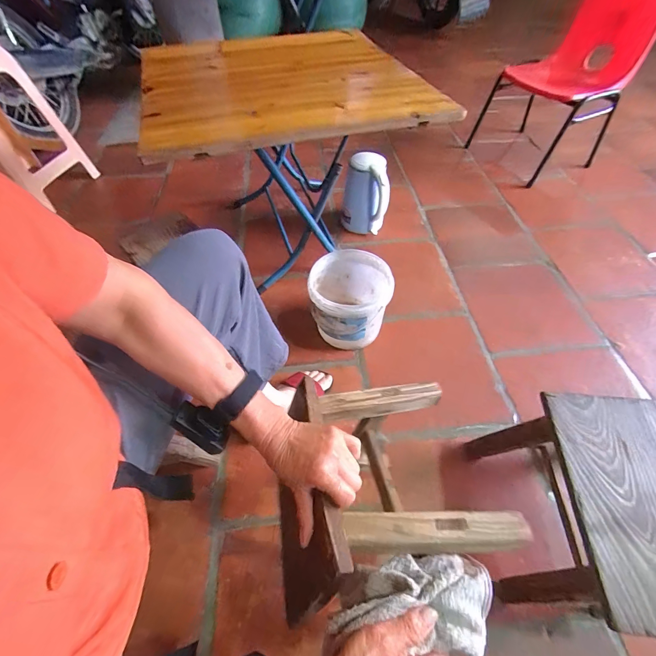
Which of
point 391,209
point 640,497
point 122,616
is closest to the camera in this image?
point 122,616

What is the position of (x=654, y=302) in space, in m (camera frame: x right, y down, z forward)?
(1.008, -0.079, 1.028)

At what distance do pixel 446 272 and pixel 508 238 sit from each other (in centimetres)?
36.8

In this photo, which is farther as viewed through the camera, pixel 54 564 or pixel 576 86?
pixel 576 86

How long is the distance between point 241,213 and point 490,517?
128.0 centimetres

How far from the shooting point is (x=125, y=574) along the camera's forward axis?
0.27m

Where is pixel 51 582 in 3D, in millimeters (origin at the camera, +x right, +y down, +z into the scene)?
(-149, 137, 180)

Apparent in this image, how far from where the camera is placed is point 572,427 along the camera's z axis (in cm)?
51.7

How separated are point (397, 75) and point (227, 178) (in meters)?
0.85

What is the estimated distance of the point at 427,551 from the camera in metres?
0.37

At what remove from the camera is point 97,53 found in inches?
65.00

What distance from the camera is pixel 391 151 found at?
4.936ft

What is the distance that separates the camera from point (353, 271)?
92.6cm

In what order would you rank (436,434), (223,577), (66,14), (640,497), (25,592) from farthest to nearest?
(66,14), (436,434), (223,577), (640,497), (25,592)

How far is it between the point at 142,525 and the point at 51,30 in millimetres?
2141

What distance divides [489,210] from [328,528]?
1426 mm

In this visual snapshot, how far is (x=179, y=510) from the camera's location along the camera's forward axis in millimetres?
679

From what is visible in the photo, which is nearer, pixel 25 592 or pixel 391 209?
pixel 25 592

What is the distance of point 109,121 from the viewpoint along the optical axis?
1.73 metres

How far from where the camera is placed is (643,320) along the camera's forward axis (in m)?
0.98

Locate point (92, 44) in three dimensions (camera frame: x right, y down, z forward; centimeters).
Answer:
(-115.5, -138.9, 163.2)

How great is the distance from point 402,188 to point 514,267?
23.24 inches

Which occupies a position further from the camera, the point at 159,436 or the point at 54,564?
the point at 159,436
